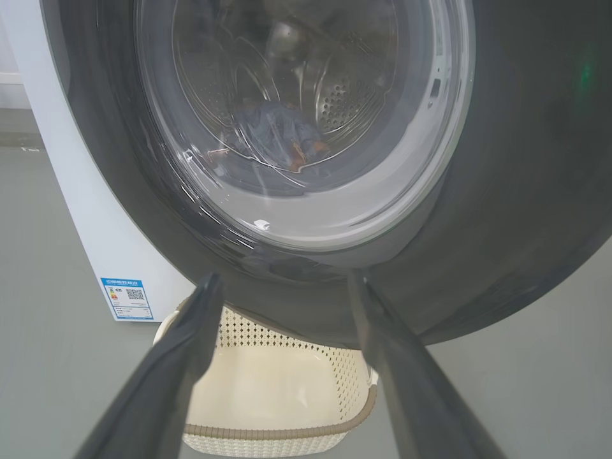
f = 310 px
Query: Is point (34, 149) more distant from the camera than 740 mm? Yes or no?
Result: yes
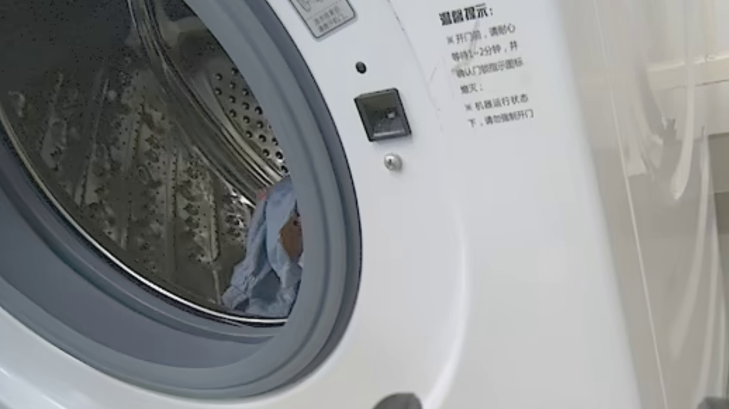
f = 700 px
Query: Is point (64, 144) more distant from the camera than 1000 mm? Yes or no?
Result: no
